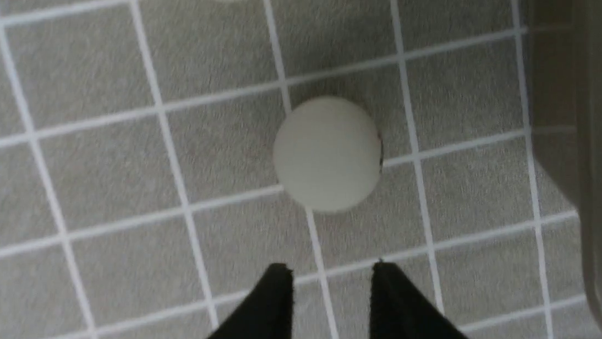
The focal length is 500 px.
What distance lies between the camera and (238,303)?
21.1 centimetres

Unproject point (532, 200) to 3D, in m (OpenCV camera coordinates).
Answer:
(0.101, 0.014, 0.214)

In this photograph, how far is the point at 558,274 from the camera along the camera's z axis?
221 mm

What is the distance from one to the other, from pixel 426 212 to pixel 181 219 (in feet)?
0.34

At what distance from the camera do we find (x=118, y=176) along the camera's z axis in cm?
19.9

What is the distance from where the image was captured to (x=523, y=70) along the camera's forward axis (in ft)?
0.67

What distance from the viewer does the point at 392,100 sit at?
0.662ft

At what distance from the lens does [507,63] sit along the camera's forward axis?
0.20 m

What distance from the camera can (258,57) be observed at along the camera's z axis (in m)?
0.20

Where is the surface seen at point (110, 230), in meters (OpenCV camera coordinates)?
(-0.076, 0.024, 0.202)

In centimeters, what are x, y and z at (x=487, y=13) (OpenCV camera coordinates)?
(7.5, -6.3, 19.8)

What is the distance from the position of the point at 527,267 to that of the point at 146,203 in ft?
0.55

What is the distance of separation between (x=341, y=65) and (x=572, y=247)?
132 millimetres

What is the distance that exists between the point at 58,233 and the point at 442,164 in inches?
6.22

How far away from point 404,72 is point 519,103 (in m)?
0.05

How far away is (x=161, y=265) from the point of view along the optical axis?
20.6 cm

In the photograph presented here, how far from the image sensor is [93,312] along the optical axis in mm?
207

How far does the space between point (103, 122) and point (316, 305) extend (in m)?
0.11
